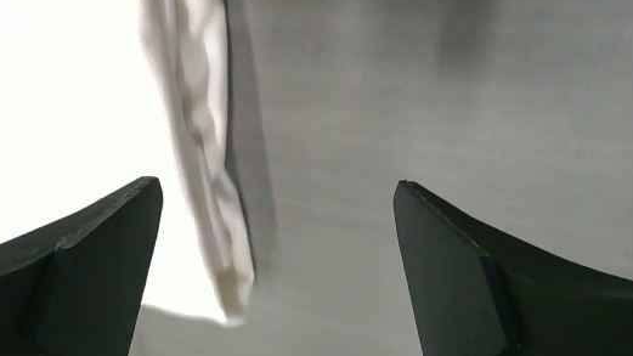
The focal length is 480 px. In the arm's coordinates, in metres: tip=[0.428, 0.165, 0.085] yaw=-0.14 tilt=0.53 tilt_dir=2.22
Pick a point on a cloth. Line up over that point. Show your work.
Cloth: pixel (61, 51)
Going straight down, the gripper lands at: (339, 99)
Gap right in the picture ≈ -0.118 m
Gap up in the picture ≈ 0.017 m
Picture right, in the arm's axes = (cos(yaw), sin(yaw)) = (cos(-0.14), sin(-0.14)) = (0.990, -0.140)
Picture up, in the arm's axes = (-sin(yaw), cos(yaw)) = (0.140, 0.990)
Move = gap right × picture right + gap up × picture up = -0.118 × (0.990, -0.140) + 0.017 × (0.140, 0.990) = (-0.114, 0.033) m
Target = tip + move = (0.428, 0.165) + (-0.114, 0.033) = (0.314, 0.198) m
Distance to move = √((-0.114)² + 0.033²) = 0.119 m
Lined up before moving (within 0.02 m)? 0.119 ≥ 0.02, so no
